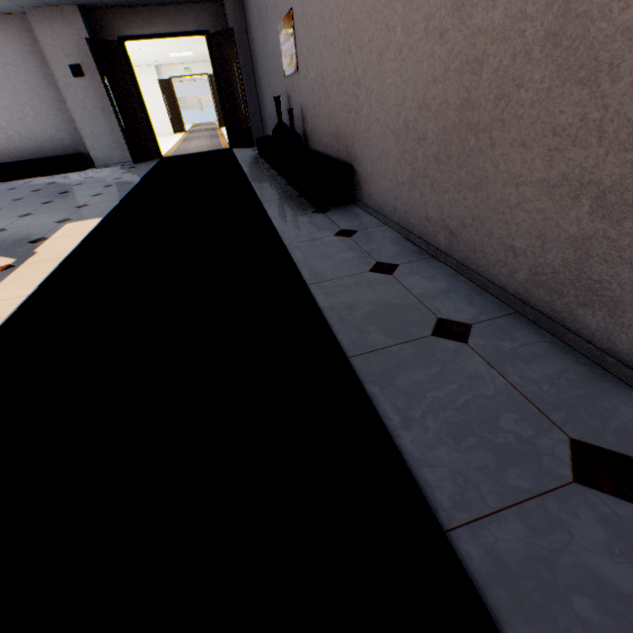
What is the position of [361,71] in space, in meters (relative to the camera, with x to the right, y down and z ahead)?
(0.38, -2.05, 2.65)

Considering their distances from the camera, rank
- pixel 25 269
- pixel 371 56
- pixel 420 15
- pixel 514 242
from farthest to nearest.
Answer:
1. pixel 25 269
2. pixel 371 56
3. pixel 420 15
4. pixel 514 242

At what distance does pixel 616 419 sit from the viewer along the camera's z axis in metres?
1.09

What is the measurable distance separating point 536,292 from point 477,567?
1220 millimetres

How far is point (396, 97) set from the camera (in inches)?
88.8

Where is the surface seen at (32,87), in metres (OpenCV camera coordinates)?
(-6.56, -5.28, 7.30)

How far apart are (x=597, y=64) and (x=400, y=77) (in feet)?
4.56

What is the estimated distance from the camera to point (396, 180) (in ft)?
8.28

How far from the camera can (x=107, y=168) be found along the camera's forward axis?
7988mm

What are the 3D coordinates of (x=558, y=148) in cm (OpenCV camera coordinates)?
(96, -67, 126)

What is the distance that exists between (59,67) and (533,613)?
10.7 metres

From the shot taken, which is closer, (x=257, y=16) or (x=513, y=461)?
(x=513, y=461)

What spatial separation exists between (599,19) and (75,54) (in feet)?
32.1

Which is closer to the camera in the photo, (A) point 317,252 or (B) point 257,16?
(A) point 317,252

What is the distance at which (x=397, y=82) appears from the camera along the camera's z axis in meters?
2.20

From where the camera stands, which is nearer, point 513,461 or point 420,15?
point 513,461

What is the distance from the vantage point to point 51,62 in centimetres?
690

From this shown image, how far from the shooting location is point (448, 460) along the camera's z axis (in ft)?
3.37

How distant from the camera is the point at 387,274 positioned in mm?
2086

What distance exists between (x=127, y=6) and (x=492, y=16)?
30.3 feet

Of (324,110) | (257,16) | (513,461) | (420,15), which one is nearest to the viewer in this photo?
(513,461)

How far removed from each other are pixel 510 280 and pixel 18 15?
35.4ft

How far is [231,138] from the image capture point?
887cm
